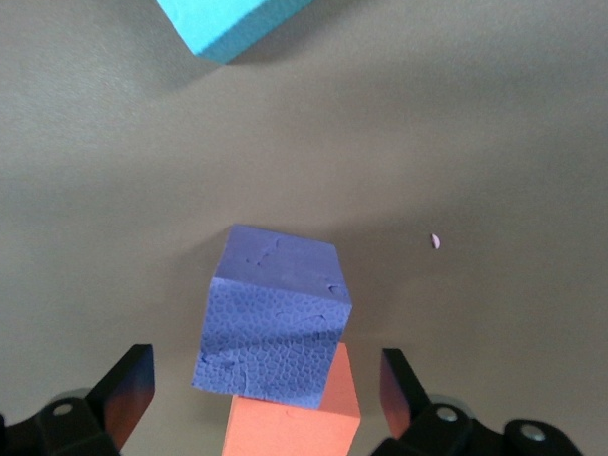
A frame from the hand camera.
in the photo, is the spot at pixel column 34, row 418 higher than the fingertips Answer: no
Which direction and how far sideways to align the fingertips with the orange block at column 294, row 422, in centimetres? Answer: 1.1 centimetres right
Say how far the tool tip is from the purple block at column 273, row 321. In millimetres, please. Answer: approximately 20 millimetres
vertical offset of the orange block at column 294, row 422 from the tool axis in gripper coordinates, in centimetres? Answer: 3.7 centimetres down
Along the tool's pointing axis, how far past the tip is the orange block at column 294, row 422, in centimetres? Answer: approximately 1.8 centimetres
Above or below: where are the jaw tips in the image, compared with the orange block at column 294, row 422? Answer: above
